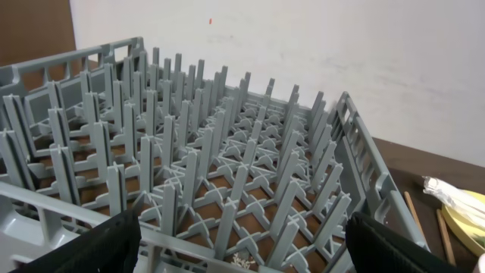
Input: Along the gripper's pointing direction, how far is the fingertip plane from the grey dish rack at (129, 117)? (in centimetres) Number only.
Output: 22.0
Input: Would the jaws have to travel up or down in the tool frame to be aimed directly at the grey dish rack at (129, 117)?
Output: down
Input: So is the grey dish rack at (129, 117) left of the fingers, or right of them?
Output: left
